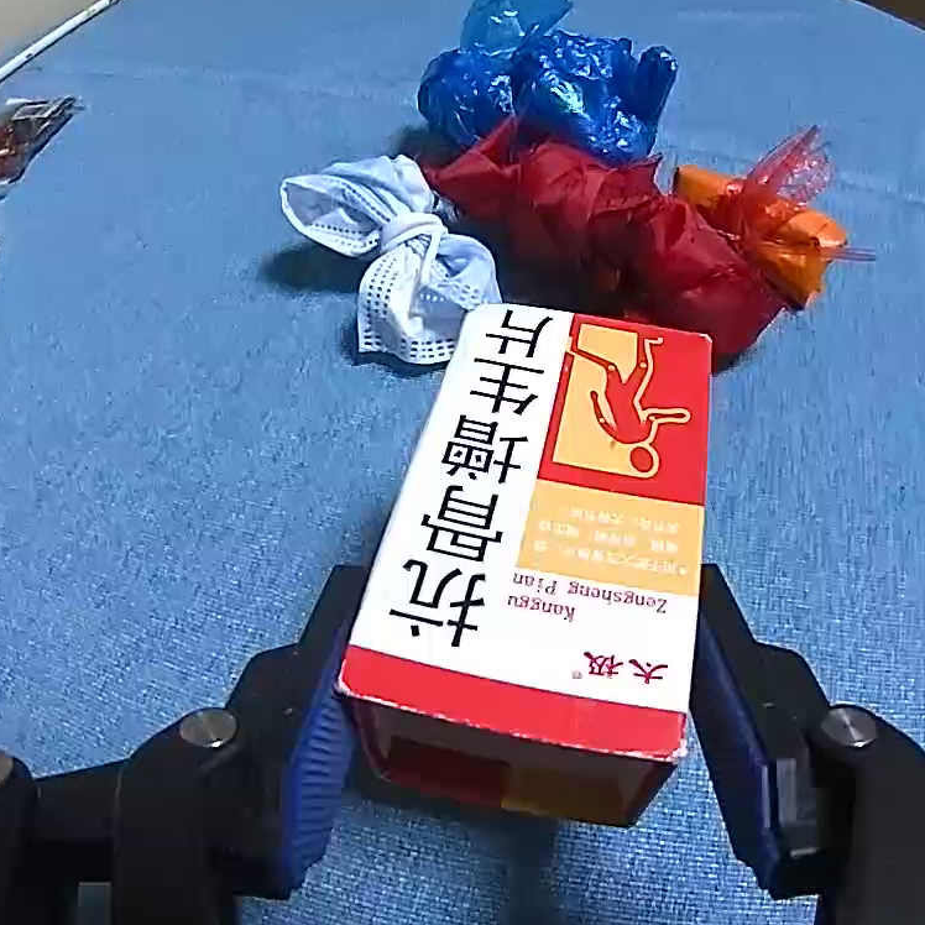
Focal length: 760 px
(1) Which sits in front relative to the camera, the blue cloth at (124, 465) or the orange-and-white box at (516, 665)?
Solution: The orange-and-white box.
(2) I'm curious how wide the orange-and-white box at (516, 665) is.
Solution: 46 millimeters.
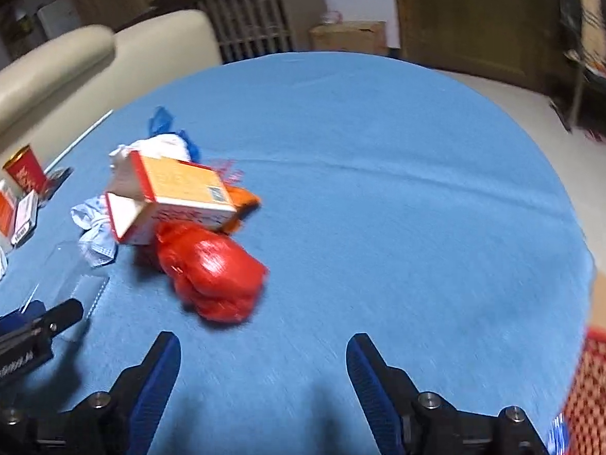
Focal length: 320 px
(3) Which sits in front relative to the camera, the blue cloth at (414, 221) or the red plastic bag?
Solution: The red plastic bag.
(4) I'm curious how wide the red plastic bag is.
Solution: 50 millimeters.
